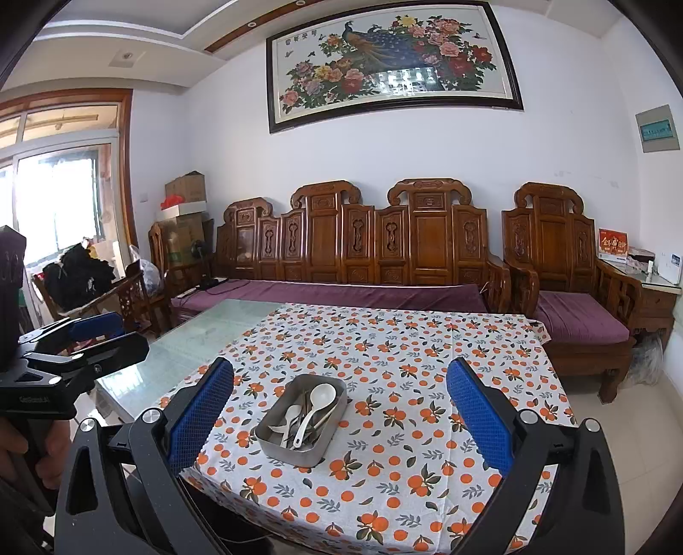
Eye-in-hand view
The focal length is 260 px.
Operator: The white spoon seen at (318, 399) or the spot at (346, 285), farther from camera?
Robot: the spot at (346, 285)
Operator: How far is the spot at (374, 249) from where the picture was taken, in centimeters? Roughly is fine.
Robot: about 165 cm
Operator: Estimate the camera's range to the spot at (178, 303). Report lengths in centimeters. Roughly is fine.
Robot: about 163 cm
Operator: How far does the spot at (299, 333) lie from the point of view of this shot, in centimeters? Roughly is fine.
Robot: about 88 cm
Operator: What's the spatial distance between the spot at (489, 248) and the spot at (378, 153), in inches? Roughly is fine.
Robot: about 37 in
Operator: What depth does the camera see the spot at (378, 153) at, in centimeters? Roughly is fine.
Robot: about 155 cm
